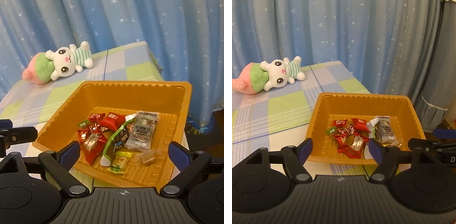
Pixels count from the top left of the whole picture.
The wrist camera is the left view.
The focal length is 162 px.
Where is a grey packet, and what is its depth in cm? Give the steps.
Location: (143, 130)
Opposite edges: (132, 128), (153, 133)
Apparent span = √((153 - 132)² + (133 - 128)²) = 22 px
Real span ≈ 4.0 cm
Distance from the camera = focal length × real span / apparent span = 162 × 4.0 / 22 = 29.5 cm
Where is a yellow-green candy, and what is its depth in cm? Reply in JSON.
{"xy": [120, 160], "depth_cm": 26.7}
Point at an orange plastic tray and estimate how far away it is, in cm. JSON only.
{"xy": [135, 89], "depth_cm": 34.2}
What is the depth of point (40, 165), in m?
0.080
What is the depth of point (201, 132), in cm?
110.1
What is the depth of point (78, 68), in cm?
61.4
